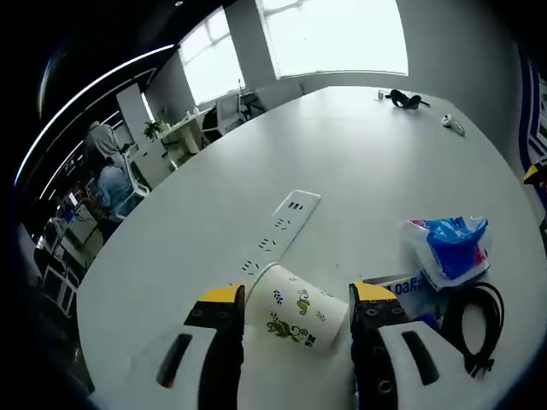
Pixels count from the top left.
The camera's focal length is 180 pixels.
Prompt: depth of the spot at pixel (x=273, y=174)
Response: Approx. 0.39m.

Prompt: depth of the spot at pixel (x=232, y=97)
Response: Approx. 1.80m.

Prompt: depth of the spot at pixel (x=328, y=56)
Response: Approx. 1.55m.

Prompt: depth of the spot at pixel (x=201, y=111)
Response: Approx. 3.19m.

Prompt: depth of the spot at pixel (x=179, y=210)
Response: Approx. 0.38m.

Prompt: depth of the spot at pixel (x=235, y=117)
Response: Approx. 2.00m.

Prompt: Could you work out the distance between the spot at pixel (x=232, y=97) and the spot at pixel (x=273, y=174)?
Response: Approx. 2.02m.

